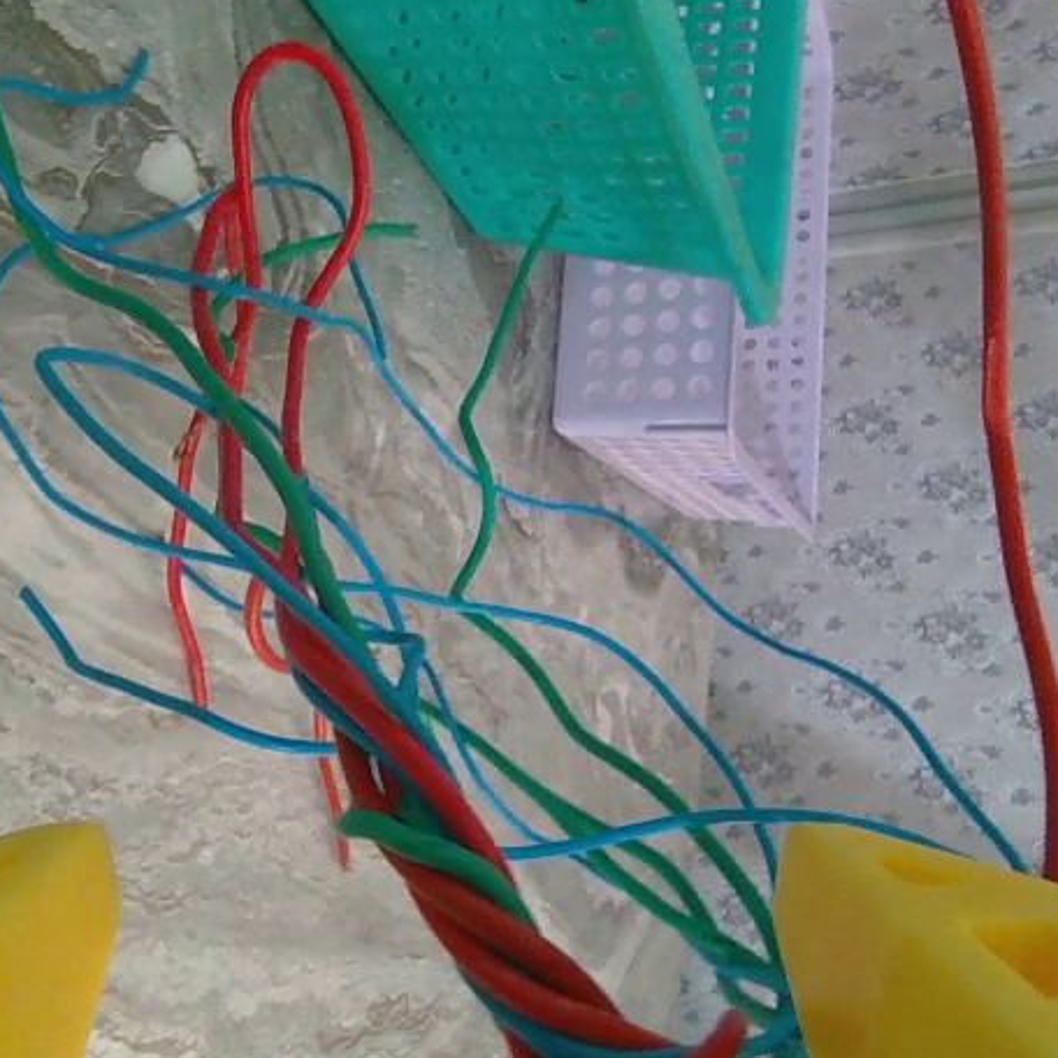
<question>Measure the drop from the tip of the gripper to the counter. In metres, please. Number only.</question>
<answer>0.116</answer>
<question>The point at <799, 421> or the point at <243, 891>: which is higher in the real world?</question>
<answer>point at <799, 421></answer>
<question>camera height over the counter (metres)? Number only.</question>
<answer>0.161</answer>
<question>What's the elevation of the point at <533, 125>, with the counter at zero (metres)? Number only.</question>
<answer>0.055</answer>
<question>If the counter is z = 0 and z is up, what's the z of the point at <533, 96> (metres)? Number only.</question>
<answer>0.060</answer>
